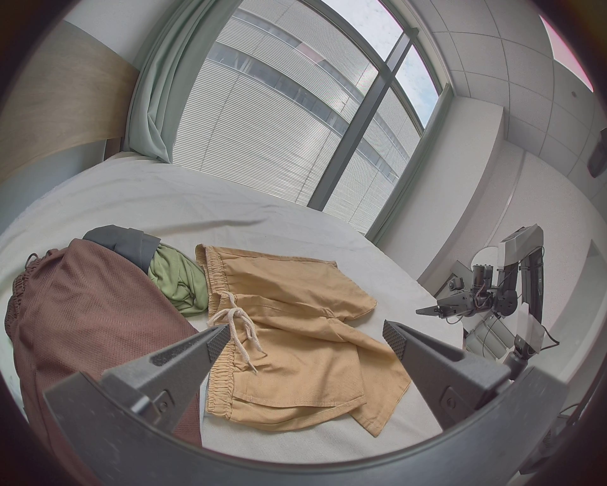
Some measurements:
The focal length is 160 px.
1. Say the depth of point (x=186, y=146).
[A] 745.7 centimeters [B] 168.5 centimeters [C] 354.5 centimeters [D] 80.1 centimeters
D
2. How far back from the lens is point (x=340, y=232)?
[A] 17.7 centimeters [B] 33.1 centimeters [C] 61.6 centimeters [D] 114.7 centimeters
D
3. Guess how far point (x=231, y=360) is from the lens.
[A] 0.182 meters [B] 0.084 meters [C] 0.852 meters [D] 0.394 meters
A
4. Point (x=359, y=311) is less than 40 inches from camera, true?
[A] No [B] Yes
B
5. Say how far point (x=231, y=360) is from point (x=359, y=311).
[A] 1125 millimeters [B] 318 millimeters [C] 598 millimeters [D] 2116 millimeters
B
